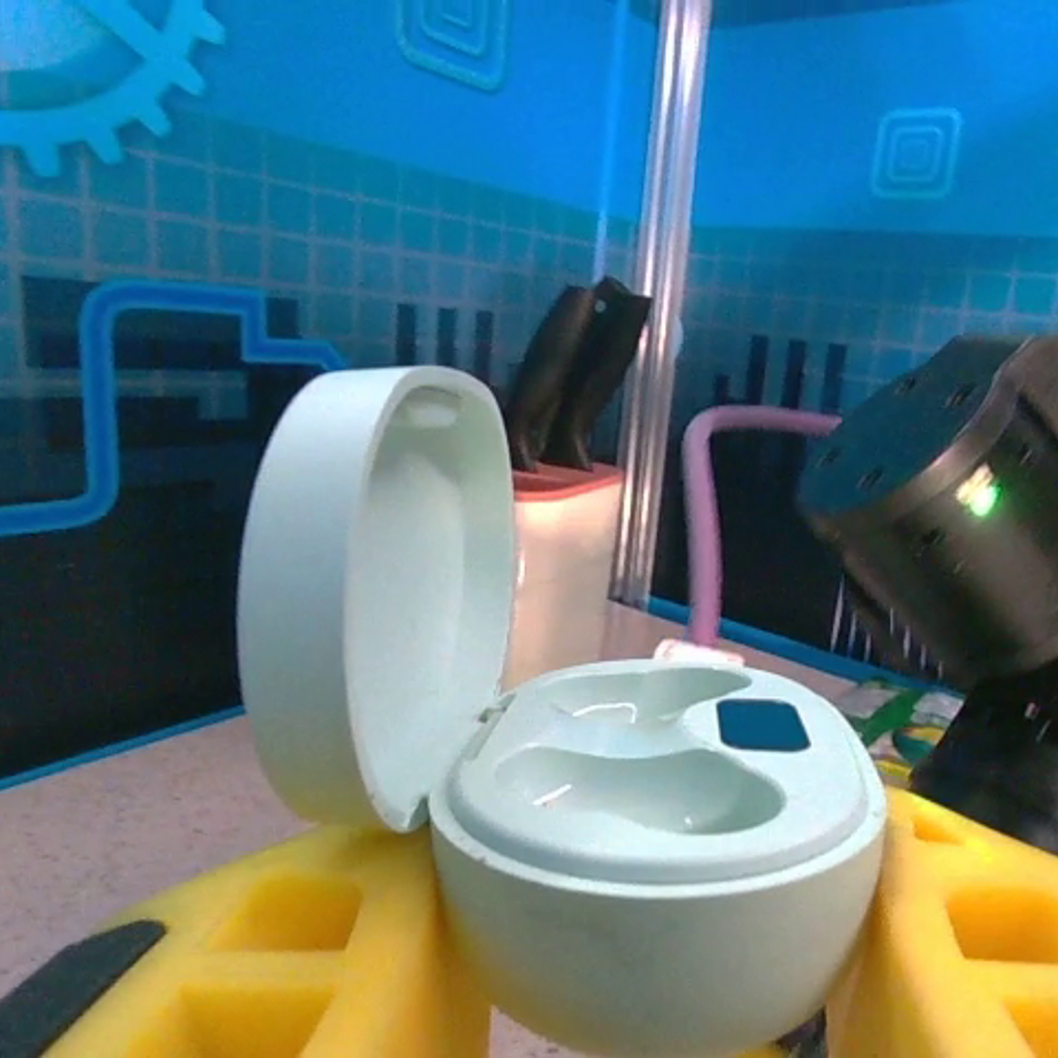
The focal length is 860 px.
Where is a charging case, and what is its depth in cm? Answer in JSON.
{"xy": [719, 937], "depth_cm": 5.8}
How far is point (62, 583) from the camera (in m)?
0.534
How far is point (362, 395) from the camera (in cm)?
6.5
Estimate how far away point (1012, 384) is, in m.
0.183
